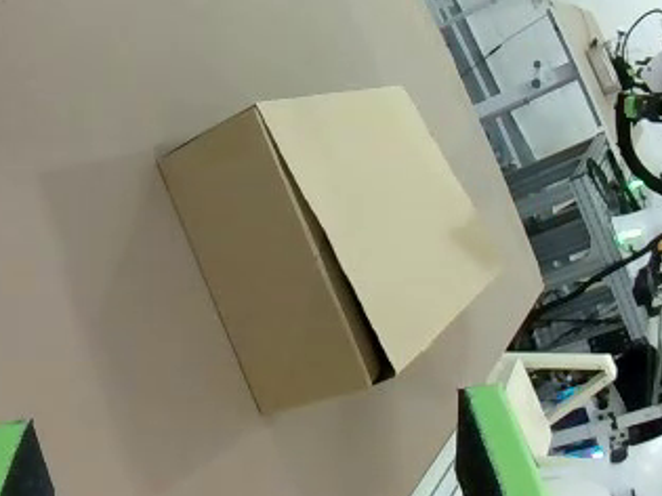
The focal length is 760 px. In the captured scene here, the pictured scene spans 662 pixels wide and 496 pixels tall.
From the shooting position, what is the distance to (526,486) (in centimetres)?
11.6

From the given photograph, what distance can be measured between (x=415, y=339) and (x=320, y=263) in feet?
0.286

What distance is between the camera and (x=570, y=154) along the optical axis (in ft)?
9.222

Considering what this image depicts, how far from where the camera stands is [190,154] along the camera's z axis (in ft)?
1.514

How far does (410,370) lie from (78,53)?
15.61 inches

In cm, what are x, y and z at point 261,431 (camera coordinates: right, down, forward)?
(-4.3, 11.9, 48.1)

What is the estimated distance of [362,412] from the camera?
58.6cm

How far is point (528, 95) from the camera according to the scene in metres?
2.529

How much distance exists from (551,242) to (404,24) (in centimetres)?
186.1

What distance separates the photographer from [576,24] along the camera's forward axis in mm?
2562

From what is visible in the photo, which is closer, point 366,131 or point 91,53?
point 91,53

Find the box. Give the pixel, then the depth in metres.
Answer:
(333, 240), 0.449 metres

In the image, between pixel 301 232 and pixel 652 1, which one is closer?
pixel 301 232

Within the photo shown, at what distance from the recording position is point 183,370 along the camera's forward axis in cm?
43.8

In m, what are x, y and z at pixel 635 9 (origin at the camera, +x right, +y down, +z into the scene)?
(1.608, -1.203, 3.627)

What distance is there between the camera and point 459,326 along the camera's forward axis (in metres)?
0.793

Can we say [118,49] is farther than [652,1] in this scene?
No

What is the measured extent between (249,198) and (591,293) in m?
2.574
